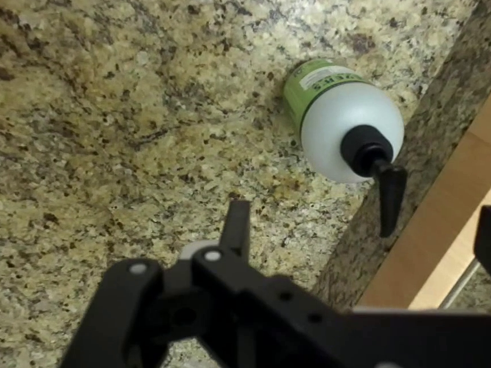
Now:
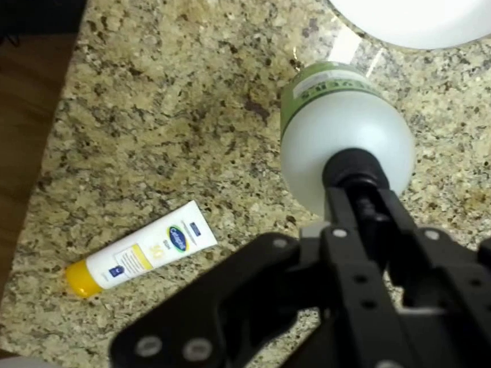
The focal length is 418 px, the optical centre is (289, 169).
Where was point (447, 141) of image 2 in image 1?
[238, 116]
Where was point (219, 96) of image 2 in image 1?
out of view
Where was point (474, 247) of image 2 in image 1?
[295, 242]
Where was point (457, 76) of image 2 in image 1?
[237, 31]
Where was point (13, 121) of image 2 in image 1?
out of view
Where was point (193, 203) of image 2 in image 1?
out of view
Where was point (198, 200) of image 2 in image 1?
out of view
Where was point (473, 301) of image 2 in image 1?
on the gripper
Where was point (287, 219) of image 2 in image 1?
[47, 217]
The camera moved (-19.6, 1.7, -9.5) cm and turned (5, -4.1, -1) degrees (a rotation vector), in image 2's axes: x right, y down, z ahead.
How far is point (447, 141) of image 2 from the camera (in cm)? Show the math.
Match in image 1: (238, 116)
Lens distortion: small
Without the rotation = (238, 116) rotated by (-5, 4.1, 1) degrees = (269, 152)
Parallax in x = 269 - 447 = -178 px
Pixels from centre = 269 - 289 = -20 px
Depth = (focal length * move right - pixels from centre * move ahead) / parallax = (418 * (-19.6) - (-20) * (-9.5)) / (-178) = (-8192.8 - 190) / (-178) = -8382.8 / (-178) = 47.1 cm
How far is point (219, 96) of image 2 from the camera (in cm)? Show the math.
Match in image 1: out of view, so can't triangulate
Estimated depth: about 44.0 cm
